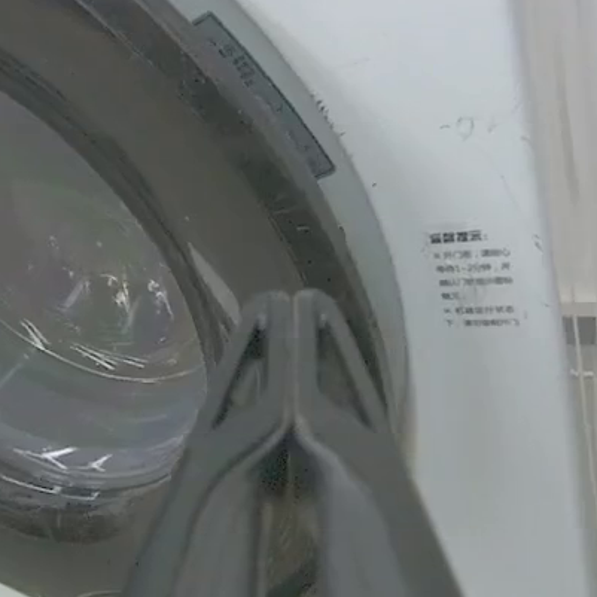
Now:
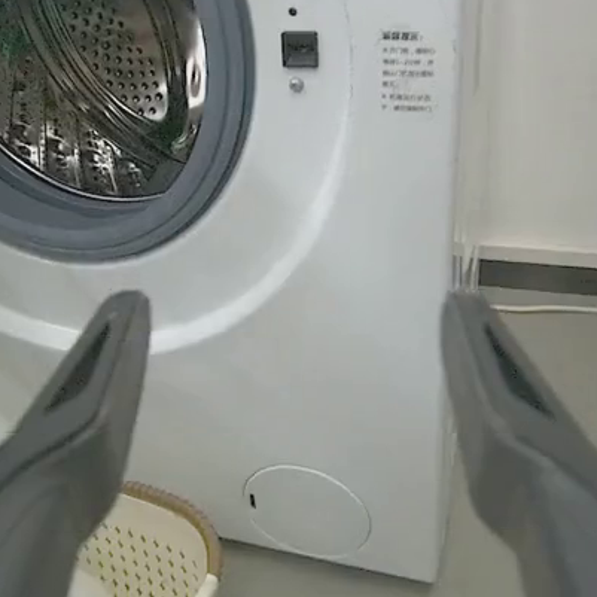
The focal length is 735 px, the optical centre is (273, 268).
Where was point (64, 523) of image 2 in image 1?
on the gripper
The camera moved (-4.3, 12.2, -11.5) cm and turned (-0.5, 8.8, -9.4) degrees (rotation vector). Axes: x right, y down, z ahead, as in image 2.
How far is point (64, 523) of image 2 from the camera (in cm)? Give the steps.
Match in image 1: it moves with the camera, so can't triangulate
Depth ≈ 8.2 cm
